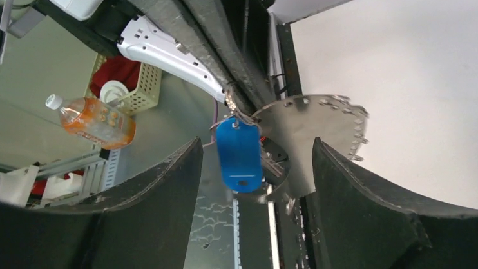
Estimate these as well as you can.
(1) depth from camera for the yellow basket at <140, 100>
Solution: Estimated at 71.8 centimeters.
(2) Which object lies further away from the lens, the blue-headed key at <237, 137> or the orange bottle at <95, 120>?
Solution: The orange bottle, it's more distant.
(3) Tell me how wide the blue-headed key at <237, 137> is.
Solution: I'd estimate 2.1 centimeters.
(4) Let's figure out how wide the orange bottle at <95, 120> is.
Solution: My estimate is 9.3 centimeters.
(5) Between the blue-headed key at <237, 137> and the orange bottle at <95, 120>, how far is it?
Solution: 61.1 centimeters or so.
